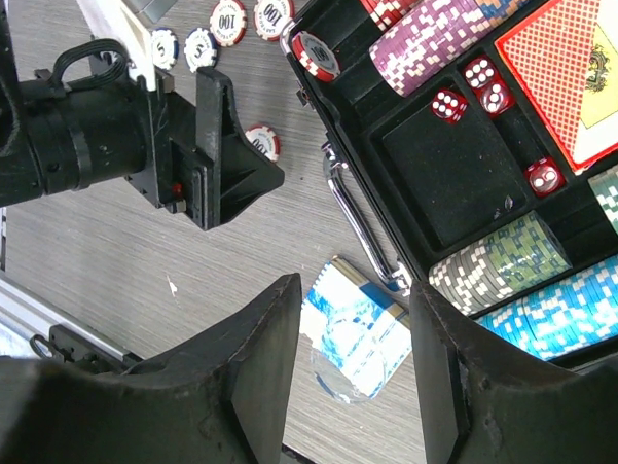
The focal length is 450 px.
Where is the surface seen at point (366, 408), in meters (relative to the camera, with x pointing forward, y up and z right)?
(0.366, -0.148, 0.049)

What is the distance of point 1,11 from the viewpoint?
0.19m

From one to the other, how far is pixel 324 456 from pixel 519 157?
11.96 inches

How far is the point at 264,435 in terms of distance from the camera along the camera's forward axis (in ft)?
0.32

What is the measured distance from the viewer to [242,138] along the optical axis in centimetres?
29.2

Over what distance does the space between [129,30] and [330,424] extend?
0.33 meters

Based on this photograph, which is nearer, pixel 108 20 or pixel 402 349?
pixel 108 20

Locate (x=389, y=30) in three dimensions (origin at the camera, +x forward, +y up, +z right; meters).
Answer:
(0.277, 0.127, 0.051)

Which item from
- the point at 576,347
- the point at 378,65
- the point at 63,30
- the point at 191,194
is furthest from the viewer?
the point at 63,30

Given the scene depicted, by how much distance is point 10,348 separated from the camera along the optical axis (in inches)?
26.62

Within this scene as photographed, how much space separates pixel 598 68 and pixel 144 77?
248 mm

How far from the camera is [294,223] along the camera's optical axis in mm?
384

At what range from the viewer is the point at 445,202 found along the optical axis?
0.989 feet

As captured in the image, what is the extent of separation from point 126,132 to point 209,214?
2.62 inches

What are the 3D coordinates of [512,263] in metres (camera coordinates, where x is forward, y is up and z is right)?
(0.244, -0.018, 0.118)

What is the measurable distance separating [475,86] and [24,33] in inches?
21.56

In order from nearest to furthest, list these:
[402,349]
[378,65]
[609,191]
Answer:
[609,191] < [378,65] < [402,349]

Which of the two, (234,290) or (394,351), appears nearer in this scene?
(394,351)

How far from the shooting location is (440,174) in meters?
0.30

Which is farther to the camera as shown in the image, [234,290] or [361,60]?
[234,290]

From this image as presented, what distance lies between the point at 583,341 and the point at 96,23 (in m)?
0.33

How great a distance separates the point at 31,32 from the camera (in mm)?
557

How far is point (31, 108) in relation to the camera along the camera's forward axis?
24.2 centimetres
